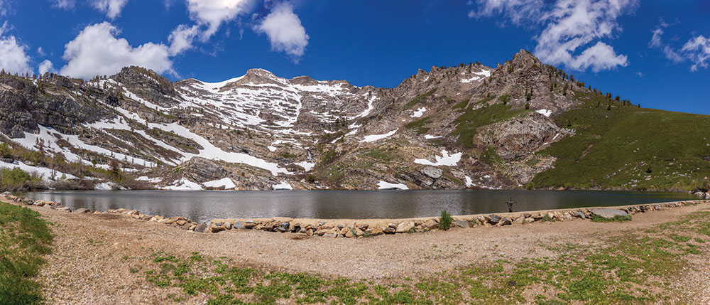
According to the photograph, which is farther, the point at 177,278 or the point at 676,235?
the point at 676,235

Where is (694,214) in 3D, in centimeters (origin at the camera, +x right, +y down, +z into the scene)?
(4103, 746, 3678)

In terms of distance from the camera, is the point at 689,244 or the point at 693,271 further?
the point at 689,244

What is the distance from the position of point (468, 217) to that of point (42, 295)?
1303 inches

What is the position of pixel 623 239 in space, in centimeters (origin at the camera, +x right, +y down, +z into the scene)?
(2093, 675, 2372)

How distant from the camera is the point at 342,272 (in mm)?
17141

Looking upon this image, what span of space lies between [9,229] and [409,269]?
74.7 feet

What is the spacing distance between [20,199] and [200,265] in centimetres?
4802

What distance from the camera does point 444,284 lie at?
14.7 meters

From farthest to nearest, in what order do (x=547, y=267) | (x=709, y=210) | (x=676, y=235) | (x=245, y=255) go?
1. (x=709, y=210)
2. (x=676, y=235)
3. (x=245, y=255)
4. (x=547, y=267)

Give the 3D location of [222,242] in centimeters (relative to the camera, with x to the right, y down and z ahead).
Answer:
(-1062, 718, 2444)

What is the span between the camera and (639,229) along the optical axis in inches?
1097

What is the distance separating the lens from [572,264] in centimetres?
1716

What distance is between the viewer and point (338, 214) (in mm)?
50250

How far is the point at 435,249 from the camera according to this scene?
22.4m

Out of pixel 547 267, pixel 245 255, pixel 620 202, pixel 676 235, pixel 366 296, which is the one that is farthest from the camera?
pixel 620 202

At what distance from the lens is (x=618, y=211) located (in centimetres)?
3728

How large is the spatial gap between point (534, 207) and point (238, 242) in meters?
55.9

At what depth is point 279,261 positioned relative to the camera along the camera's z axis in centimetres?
1939

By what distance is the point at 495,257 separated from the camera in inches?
778

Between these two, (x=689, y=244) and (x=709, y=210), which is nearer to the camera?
(x=689, y=244)

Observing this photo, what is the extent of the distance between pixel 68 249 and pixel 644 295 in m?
28.8

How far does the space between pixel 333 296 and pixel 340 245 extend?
11109mm
